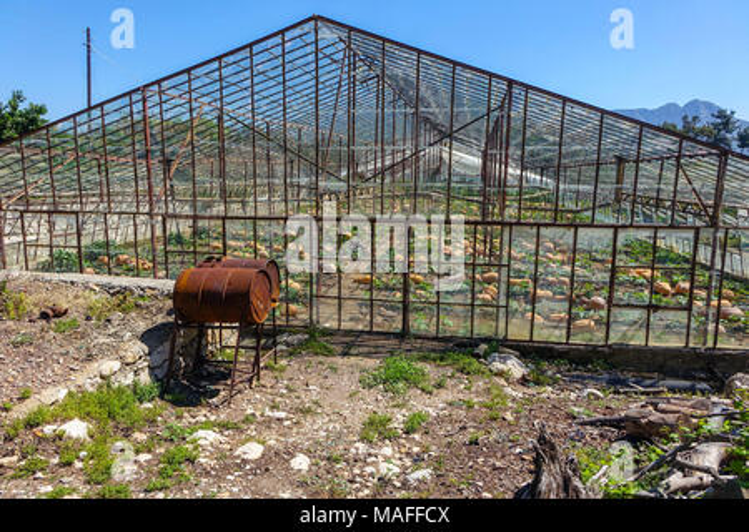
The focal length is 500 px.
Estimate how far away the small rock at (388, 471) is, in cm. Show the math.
Endpoints: (378, 470), (400, 470)
Real span ≈ 24.3 cm
Span in the image = 400 - 378 = 22 px
Depth = focal length · real span / span in the image = 500 · 24.3 / 22 = 552.3 cm
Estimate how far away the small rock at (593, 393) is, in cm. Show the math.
Endpoints: (580, 392), (604, 395)
Real span ≈ 37.4 cm
Span in the image = √((604 - 580)² + (395 - 392)²) = 24 px
Depth = focal length · real span / span in the image = 500 · 37.4 / 24 = 779.2 cm
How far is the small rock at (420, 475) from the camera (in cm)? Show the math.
Endpoints: (406, 478), (432, 473)
Real span ≈ 27.9 cm
Span in the image = √((432 - 406)² + (478 - 473)²) = 26 px
Depth = focal length · real span / span in the image = 500 · 27.9 / 26 = 536.5 cm
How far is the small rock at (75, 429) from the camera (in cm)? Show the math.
Endpoints: (57, 429), (89, 429)
Real span ≈ 36.1 cm
Span in the image = 89 - 57 = 32 px
Depth = focal length · real span / span in the image = 500 · 36.1 / 32 = 564.1 cm
